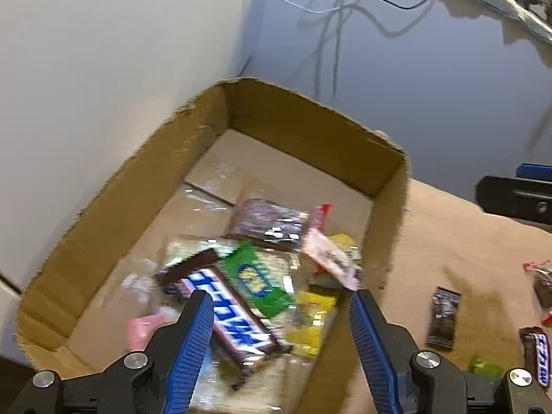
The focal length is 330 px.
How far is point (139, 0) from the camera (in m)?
0.180
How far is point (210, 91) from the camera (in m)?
0.243
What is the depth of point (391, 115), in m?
0.686
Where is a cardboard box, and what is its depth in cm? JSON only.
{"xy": [310, 146], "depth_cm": 28.4}
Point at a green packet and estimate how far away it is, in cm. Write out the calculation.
Location: (241, 266)
Edge pixels: (232, 252), (279, 312)
Apparent span = √((279 − 232)² + (312 − 252)²) = 76 px
Actual span ≈ 4.5 cm
Distance = focal length × actual span ÷ apparent span = 330 × 4.5 ÷ 76 = 19.5 cm
